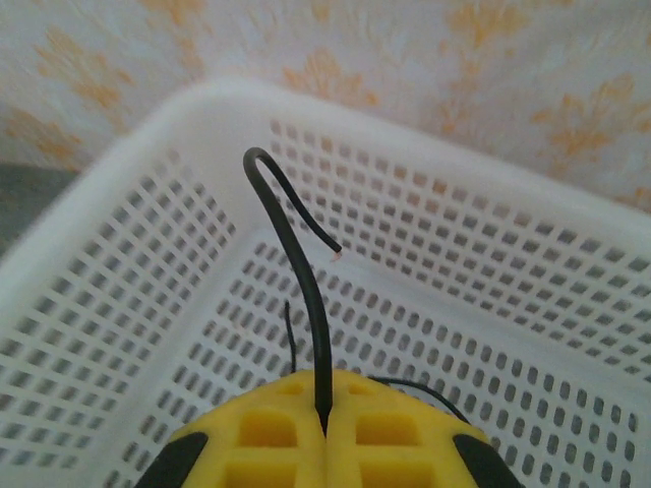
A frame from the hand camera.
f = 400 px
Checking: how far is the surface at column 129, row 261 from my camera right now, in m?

0.202 meters

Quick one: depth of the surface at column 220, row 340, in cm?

24.9 centimeters

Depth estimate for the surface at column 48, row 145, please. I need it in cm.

30.1 centimeters

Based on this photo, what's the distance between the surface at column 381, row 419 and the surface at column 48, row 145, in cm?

33.8 centimeters

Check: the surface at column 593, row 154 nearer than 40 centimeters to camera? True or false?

True

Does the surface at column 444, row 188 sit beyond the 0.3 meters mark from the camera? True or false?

False

